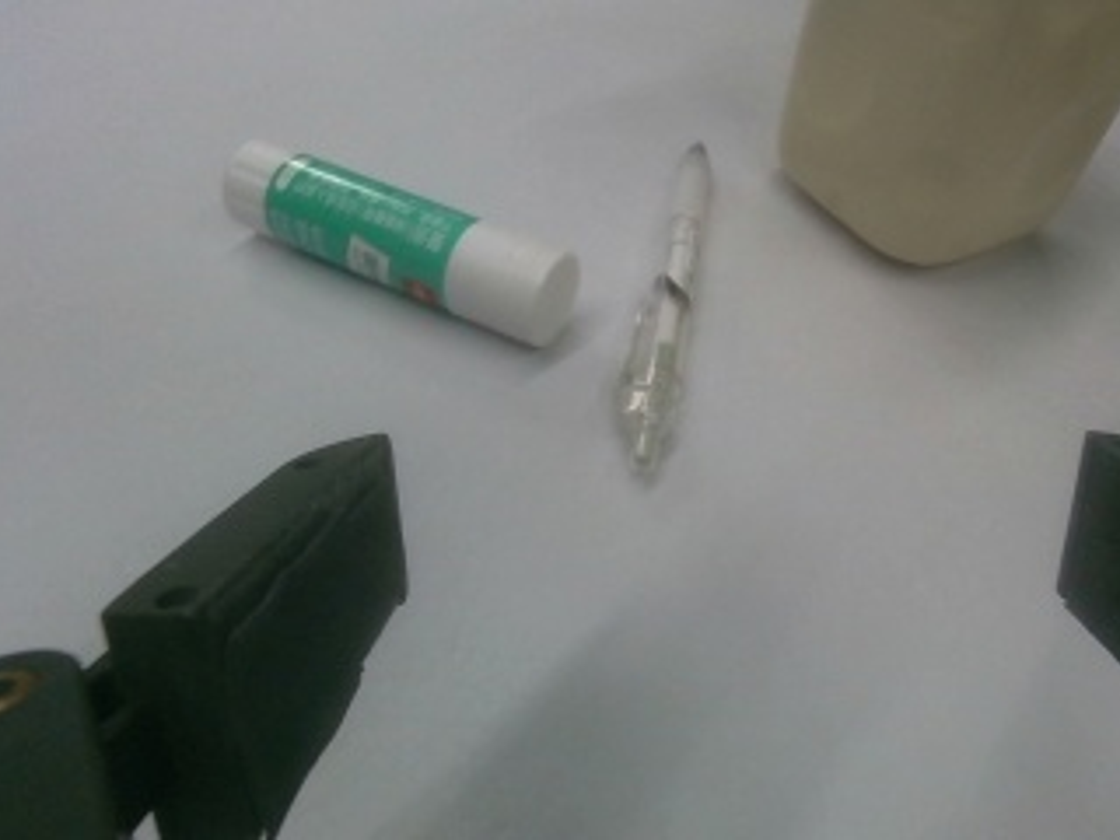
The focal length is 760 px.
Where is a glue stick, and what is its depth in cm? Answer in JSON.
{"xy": [460, 264], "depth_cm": 18.6}
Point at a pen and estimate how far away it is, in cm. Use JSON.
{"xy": [649, 390], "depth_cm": 18.7}
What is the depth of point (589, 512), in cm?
16.8
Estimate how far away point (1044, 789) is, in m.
0.140
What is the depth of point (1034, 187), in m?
0.230
